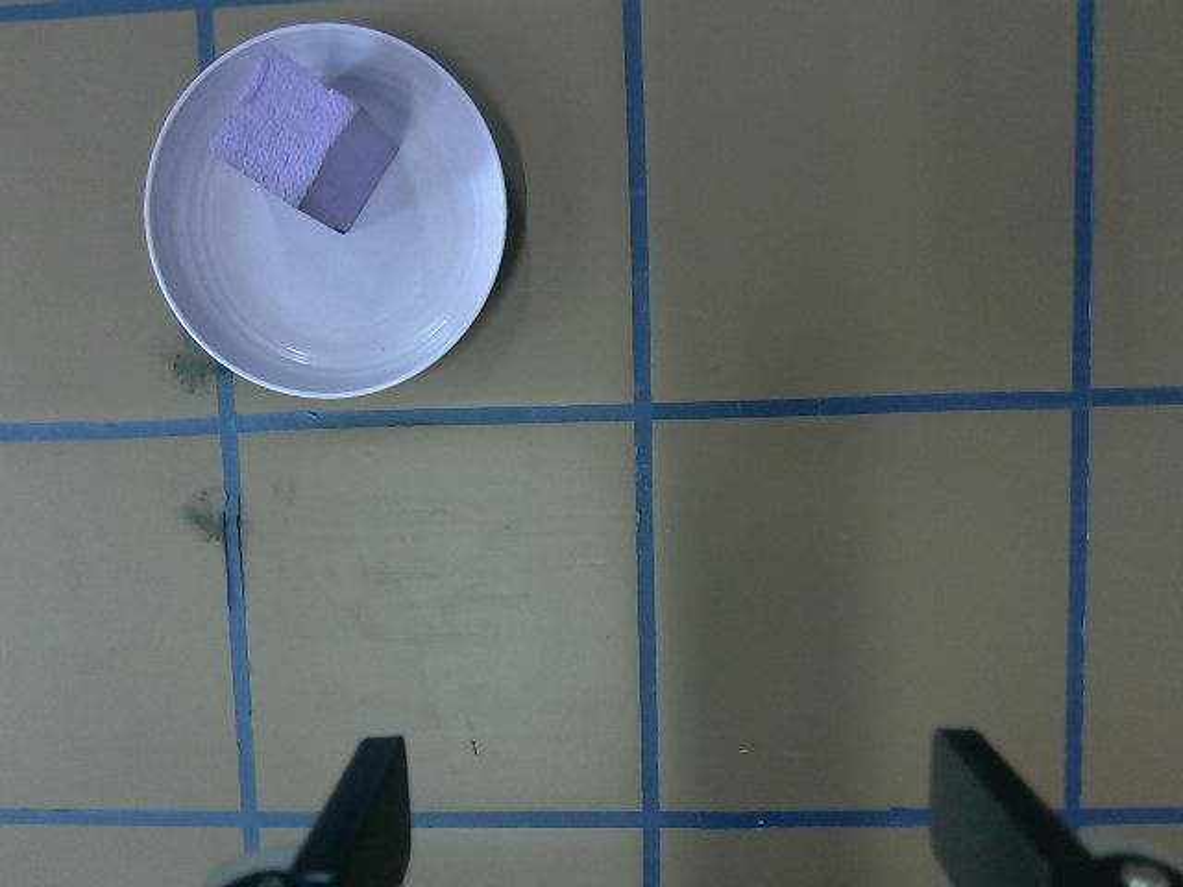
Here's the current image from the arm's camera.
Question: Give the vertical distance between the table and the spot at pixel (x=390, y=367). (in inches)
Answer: It's 0.6 inches up.

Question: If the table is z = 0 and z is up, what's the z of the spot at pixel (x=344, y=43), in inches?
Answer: Its height is 0.8 inches.

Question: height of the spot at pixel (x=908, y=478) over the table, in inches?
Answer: Its height is 0.0 inches.

